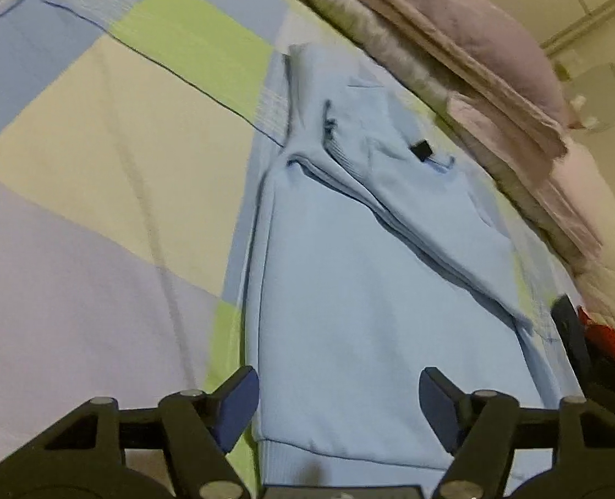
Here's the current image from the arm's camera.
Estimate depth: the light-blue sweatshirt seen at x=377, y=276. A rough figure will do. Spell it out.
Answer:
Three hundred twelve millimetres
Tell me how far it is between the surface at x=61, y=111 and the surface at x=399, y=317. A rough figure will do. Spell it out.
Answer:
Two hundred seventy millimetres
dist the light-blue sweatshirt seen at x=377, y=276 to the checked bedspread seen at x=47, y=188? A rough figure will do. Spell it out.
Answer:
Two hundred thirty-seven millimetres
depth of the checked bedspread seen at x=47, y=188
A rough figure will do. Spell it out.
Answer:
One hundred sixty-three millimetres
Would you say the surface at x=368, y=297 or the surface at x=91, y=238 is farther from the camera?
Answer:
The surface at x=368, y=297
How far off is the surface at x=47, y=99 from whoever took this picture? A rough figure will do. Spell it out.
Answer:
One hundred eighty-five millimetres
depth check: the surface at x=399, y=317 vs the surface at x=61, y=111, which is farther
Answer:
The surface at x=399, y=317
